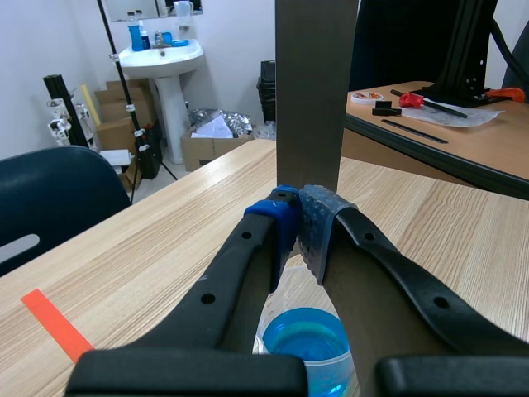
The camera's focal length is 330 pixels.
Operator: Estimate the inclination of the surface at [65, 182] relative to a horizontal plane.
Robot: 67°
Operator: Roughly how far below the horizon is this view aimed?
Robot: 34°
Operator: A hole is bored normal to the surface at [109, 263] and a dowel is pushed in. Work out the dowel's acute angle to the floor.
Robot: 90°
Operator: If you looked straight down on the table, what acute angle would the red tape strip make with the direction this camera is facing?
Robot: 50°
